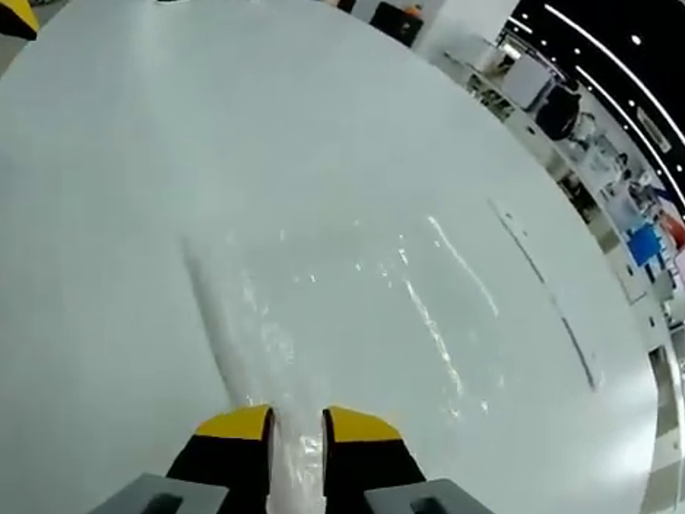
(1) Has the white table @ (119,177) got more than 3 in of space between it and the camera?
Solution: Yes.
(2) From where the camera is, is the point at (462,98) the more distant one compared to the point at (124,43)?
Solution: Yes.
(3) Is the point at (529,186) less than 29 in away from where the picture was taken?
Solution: Yes.
